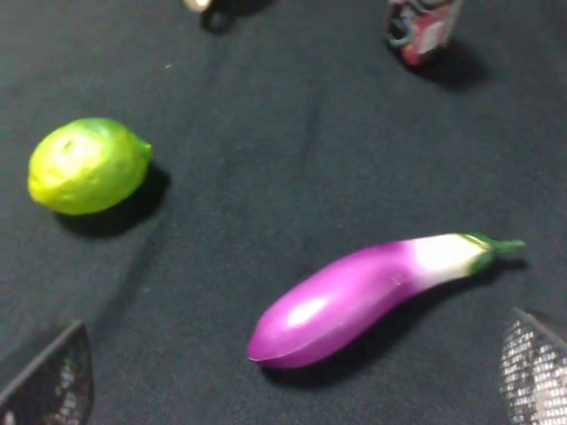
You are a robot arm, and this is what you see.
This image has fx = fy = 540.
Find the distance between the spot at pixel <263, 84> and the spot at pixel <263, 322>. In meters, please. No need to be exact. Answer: 0.21 meters
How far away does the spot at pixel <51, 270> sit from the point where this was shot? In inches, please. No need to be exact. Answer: 16 inches
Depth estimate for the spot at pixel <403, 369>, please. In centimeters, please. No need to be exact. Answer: 37 centimeters
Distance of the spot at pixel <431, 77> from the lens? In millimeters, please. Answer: 463 millimeters
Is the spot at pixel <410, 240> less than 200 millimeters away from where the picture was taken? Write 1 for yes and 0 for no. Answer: 0
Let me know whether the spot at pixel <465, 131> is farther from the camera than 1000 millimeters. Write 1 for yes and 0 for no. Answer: 0
